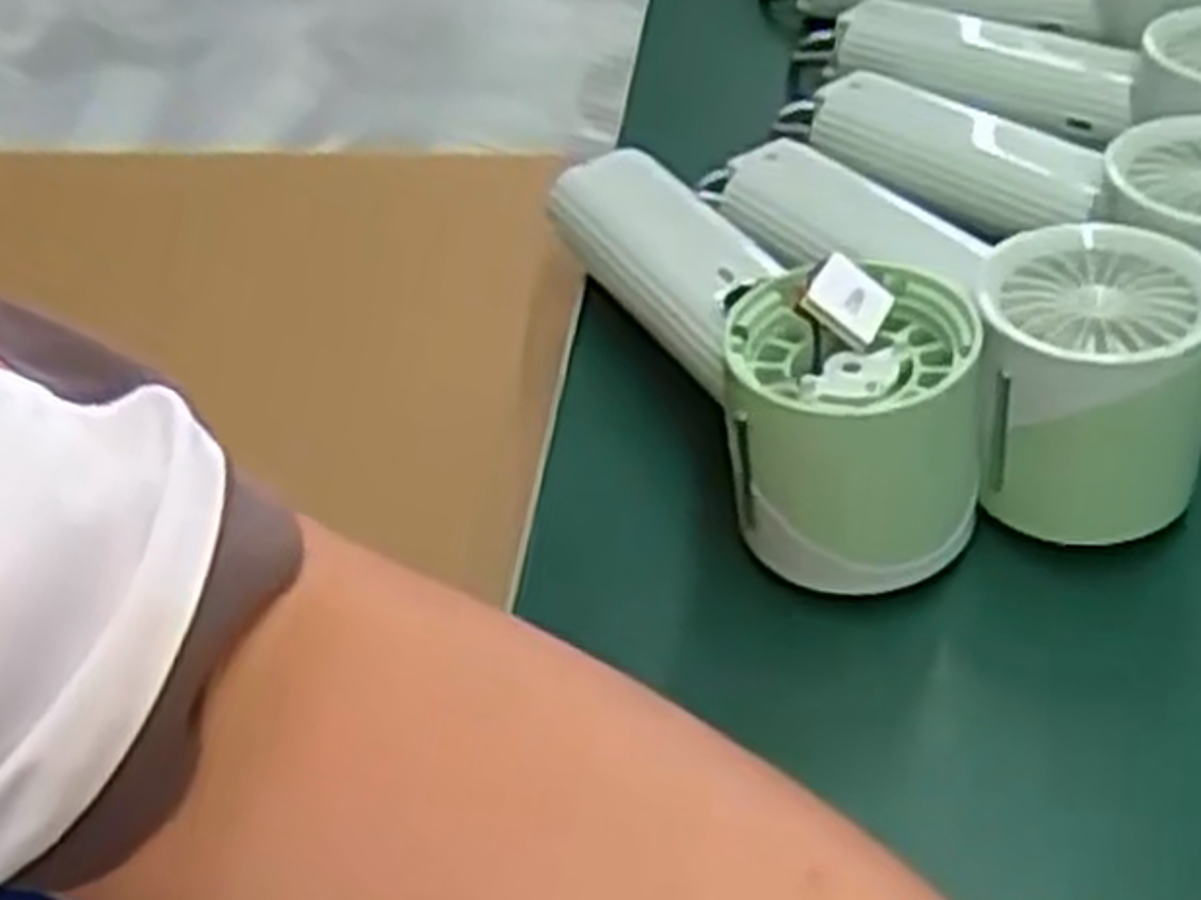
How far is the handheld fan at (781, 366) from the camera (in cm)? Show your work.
Edge pixels: (635, 150), (900, 593)
Real size ≈ 14.2 cm
Apparent size = √((900 - 635)² + (593 - 150)²) = 516 px
Focal length ≈ 1500 px
Distance = focal length · real size / apparent size = 1500 · 14.2 / 516 = 41.3 cm
